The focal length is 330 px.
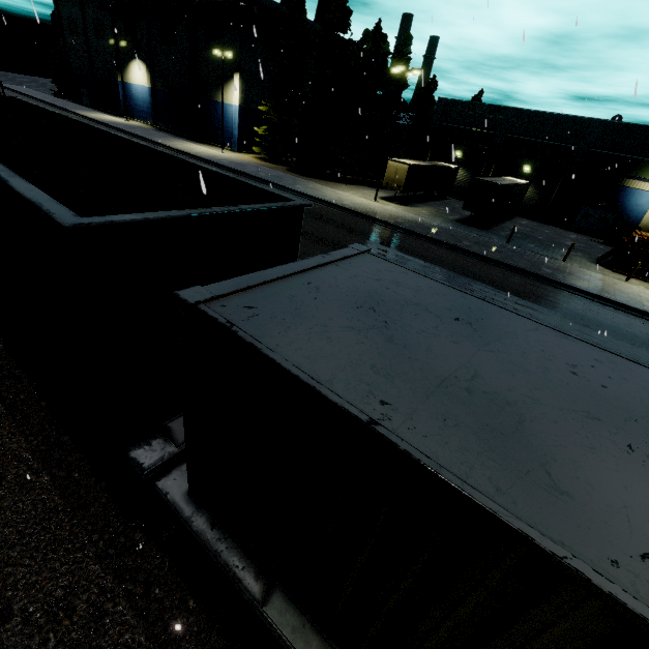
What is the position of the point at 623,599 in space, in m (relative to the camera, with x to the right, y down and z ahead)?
(1.11, 1.02, 1.23)

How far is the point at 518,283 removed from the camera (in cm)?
1792

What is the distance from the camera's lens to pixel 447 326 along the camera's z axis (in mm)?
2836

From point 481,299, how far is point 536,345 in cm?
80

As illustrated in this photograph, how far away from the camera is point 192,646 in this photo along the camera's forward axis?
3899 millimetres

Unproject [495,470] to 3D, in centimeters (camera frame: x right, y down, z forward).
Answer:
(84, 72, 164)

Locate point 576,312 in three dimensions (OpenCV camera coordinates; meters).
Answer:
(11.97, -0.60, 15.73)

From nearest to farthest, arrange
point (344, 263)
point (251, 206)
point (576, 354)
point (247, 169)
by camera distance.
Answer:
point (576, 354) → point (344, 263) → point (251, 206) → point (247, 169)

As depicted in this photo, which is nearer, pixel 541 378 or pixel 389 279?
pixel 541 378

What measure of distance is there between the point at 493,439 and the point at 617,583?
68 centimetres

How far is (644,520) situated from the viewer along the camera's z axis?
154cm

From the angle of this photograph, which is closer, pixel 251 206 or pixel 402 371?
pixel 402 371

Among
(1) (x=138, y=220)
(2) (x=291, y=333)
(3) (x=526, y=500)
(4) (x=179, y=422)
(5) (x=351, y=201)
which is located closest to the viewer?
(3) (x=526, y=500)

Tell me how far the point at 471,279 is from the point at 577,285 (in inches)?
266

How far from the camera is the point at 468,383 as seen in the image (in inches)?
86.6

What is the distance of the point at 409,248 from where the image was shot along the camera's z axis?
1987 centimetres

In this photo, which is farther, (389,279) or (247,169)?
(247,169)

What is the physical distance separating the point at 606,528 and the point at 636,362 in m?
2.08

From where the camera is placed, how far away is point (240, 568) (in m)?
3.35

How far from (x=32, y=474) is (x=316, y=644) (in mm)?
5122

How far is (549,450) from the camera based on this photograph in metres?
1.81

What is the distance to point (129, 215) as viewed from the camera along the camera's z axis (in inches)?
121

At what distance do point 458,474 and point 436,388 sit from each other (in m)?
0.61
